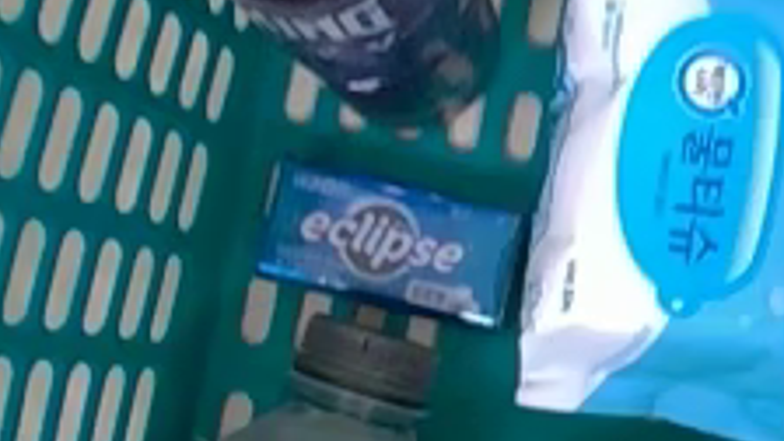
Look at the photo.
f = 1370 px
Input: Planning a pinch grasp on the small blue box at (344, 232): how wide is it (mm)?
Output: ~35 mm
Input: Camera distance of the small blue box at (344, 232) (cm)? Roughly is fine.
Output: ~41 cm
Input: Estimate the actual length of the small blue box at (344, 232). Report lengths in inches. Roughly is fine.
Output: ~3 in
